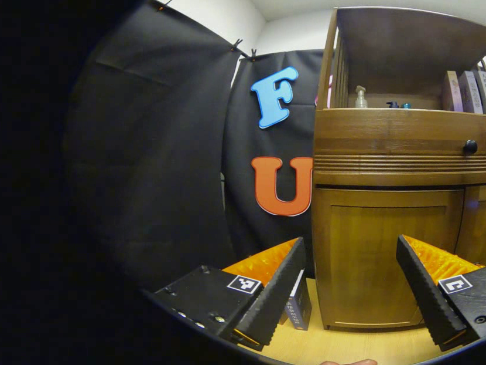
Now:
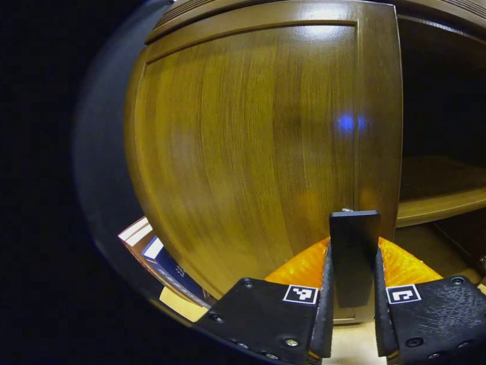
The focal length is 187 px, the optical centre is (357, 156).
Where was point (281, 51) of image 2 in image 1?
[426, 219]
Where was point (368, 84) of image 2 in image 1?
[454, 229]
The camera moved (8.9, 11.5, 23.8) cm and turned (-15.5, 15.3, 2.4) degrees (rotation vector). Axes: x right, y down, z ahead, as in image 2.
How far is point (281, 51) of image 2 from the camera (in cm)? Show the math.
Match in image 1: (426, 219)
Lens distortion: too large to triangulate
Estimated depth ≈ 10.0 cm
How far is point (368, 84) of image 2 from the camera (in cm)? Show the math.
Match in image 1: (454, 229)
Lens distortion: too large to triangulate
Estimated depth ≈ 11.7 cm
